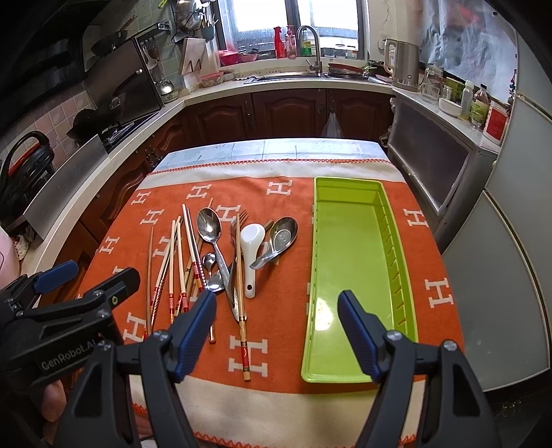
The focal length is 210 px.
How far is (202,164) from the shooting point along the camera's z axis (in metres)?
0.511

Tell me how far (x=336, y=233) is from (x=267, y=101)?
88.1cm

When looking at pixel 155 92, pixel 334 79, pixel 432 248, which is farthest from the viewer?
pixel 334 79

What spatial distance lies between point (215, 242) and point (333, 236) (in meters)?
0.184

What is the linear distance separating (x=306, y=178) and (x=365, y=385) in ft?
1.226

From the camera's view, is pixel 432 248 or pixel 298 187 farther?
pixel 298 187

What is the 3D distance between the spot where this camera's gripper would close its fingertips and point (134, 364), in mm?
93

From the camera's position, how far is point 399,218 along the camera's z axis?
328mm

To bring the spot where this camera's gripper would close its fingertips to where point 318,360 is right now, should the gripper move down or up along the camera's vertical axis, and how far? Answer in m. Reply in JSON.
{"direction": "down", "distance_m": 0.101}

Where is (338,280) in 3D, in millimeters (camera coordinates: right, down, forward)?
(81, 56, 266)

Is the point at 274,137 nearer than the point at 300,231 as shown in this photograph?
No

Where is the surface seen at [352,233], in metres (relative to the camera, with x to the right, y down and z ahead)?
(0.118, -0.007, 0.314)

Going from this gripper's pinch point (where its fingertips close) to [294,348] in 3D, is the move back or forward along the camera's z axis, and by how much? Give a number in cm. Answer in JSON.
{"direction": "forward", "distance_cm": 8.7}

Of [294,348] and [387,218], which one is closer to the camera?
[294,348]

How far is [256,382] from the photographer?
0.633 ft

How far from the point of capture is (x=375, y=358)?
0.219ft

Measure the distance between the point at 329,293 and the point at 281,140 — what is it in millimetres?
465

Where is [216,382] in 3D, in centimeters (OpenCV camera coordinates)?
(-6.9, 16.6, 19.4)

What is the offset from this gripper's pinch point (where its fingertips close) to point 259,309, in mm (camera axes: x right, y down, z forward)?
(-22, 53, 123)

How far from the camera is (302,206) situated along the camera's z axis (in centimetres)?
36.2

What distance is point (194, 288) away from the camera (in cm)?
27.8

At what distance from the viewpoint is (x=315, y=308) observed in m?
0.241

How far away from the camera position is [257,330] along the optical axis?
0.235 m

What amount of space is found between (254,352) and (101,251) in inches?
15.35

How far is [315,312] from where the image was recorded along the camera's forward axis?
0.238 meters

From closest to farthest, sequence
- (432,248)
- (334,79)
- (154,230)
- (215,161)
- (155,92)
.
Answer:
(432,248) → (154,230) → (215,161) → (155,92) → (334,79)

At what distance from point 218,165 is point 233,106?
0.635m
